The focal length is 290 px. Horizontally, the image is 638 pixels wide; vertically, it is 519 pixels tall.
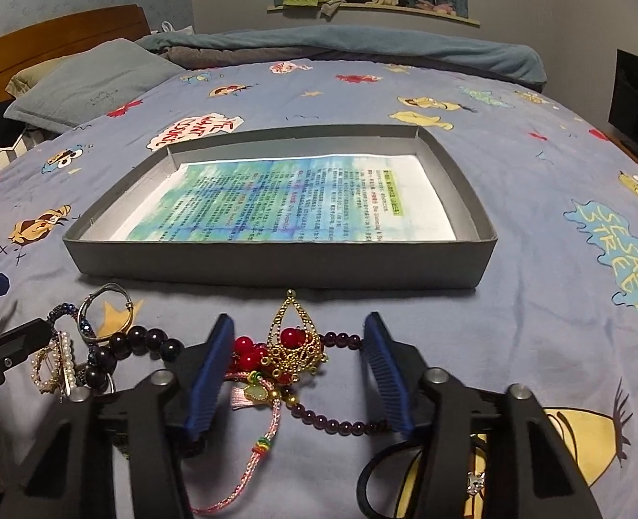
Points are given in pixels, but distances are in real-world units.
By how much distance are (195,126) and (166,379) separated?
1.539ft

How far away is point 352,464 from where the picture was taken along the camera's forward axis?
0.102 meters

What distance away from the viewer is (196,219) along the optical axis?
0.231m

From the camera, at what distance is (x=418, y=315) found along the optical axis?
14.7cm

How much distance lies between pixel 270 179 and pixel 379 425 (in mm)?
232

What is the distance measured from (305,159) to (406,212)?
0.447ft

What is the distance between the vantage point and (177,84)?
736 millimetres

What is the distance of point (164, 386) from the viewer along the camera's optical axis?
6.8 cm

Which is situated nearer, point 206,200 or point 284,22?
point 206,200

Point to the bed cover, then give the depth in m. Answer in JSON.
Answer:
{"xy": [539, 318], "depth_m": 0.135}

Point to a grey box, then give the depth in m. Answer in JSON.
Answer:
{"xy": [281, 263], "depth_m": 0.154}

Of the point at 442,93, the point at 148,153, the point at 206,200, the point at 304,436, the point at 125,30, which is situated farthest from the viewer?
the point at 125,30

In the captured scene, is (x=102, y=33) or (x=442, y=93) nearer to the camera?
(x=442, y=93)

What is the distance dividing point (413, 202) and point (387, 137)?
0.100 meters

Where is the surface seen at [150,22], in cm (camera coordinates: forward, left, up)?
(120.4, 106.7, 154.6)

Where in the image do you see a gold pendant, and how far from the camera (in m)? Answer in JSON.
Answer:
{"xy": [296, 342], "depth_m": 0.126}

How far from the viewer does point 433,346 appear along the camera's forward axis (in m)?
0.134

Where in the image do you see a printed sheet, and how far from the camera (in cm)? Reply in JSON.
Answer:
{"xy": [300, 203], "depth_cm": 23.7}

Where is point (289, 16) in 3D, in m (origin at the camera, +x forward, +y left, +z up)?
(1.664, 0.180, 1.833)

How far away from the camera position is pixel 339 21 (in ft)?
5.450

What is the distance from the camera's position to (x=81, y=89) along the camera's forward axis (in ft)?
1.885
